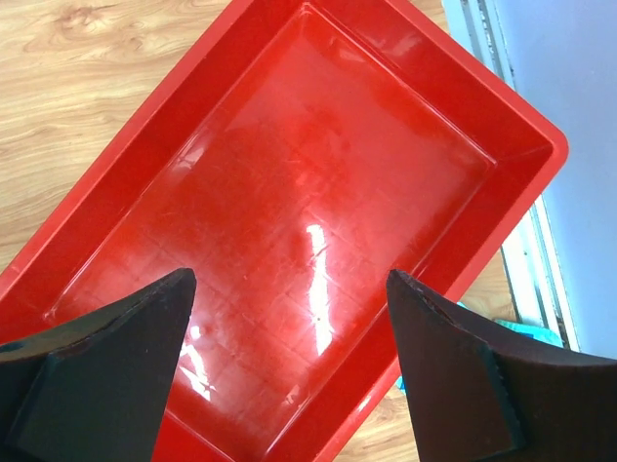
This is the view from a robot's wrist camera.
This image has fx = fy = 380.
How much more distant than point (x=110, y=413) is point (x=258, y=257), in cm? Number only. -> 28.4
Checking: how far is point (x=474, y=93) from my camera right now, in cm? Number only. -> 32.5
Depth estimate for point (x=173, y=38), please. (Unit: cm) Number only. -> 36.9
What's the depth to point (x=137, y=212), in cm? Number only. -> 36.4
What is the depth value of point (x=327, y=408), in cm? Number only. -> 34.1
How far apart are point (x=212, y=119) and point (x=474, y=93) in real space, point to point, in cm? Number only. -> 24.0
